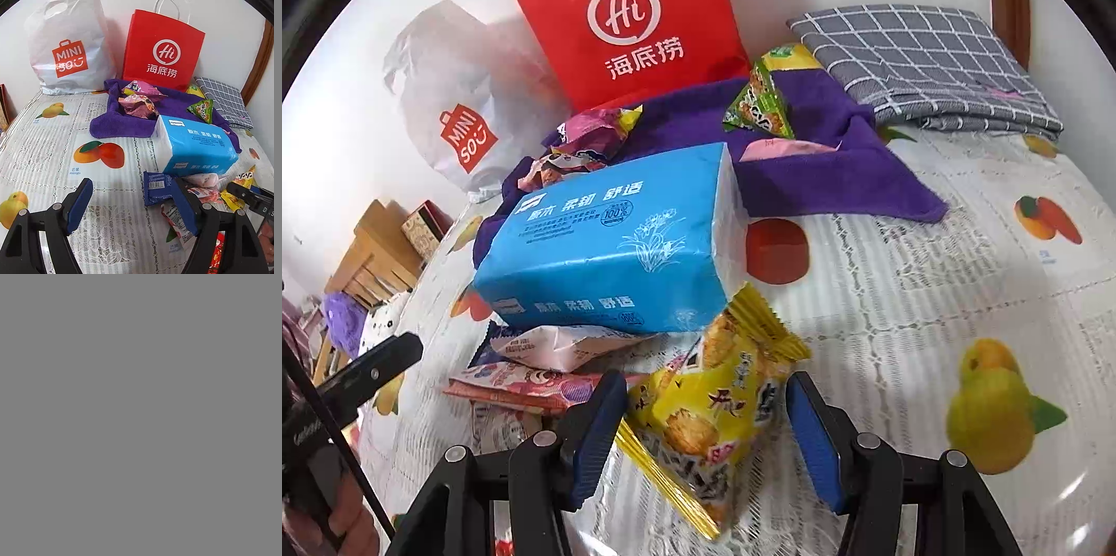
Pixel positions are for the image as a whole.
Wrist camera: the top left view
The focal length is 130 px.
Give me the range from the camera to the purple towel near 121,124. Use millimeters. 224 millimeters.
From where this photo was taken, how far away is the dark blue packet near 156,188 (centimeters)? 15.8 centimeters.
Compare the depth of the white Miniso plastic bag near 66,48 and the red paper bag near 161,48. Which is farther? The red paper bag.
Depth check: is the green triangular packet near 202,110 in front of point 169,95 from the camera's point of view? Yes.
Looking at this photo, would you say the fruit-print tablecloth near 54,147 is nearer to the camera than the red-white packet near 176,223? No.
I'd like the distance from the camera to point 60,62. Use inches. 10.1 inches.
